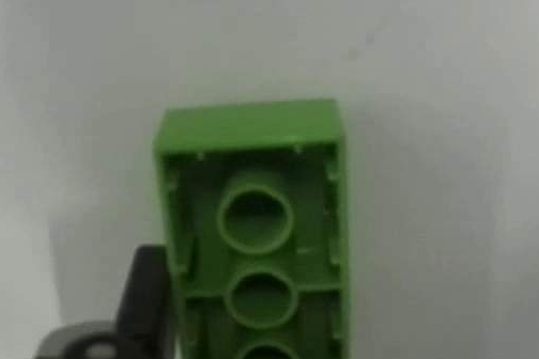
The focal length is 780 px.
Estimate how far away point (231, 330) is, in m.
0.152
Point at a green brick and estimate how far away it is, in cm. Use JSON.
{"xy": [259, 266], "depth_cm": 14.0}
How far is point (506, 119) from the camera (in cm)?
14.9
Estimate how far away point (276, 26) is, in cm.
14.4
